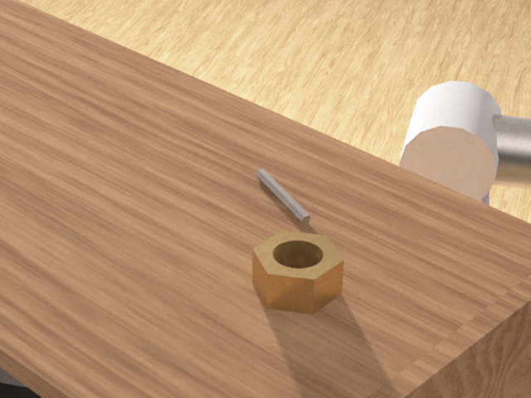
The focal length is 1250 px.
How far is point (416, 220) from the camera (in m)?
0.554
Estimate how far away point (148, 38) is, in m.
3.884
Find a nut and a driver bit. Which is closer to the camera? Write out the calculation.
Nut: pixel (297, 283), depth ≈ 48.7 cm
Driver bit: pixel (283, 196), depth ≈ 56.2 cm
Compare the depths: 48.7 < 56.2
Closer: nut
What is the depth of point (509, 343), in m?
0.504
